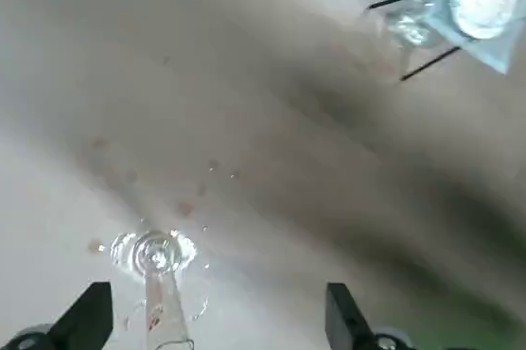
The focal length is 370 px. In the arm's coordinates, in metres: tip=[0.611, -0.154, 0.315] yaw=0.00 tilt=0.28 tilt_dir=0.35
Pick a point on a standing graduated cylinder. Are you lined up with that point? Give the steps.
Standing graduated cylinder: at (161, 317)
Going straight down, the gripper lands at: (173, 202)
Error right in the image ≈ -0.022 m
Error up in the image ≈ -0.065 m
Image right, in the arm's axes = (cos(yaw), sin(yaw)) = (cos(0.00), sin(0.00)) = (1.000, 0.000)
Image up, in the arm's axes = (-sin(yaw), cos(yaw)) = (0.000, 1.000)
Move = error right × image right + error up × image up = -0.022 × (1.000, 0.000) + (-0.065) × (0.000, 1.000) = (-0.022, -0.065) m
Target = tip + move = (0.611, -0.154) + (-0.022, -0.065) = (0.589, -0.219) m
Distance to move = √((-0.022)² + (-0.065)²) = 0.069 m
Lined up (within 0.02 m)? 0.069 ≥ 0.02, so no
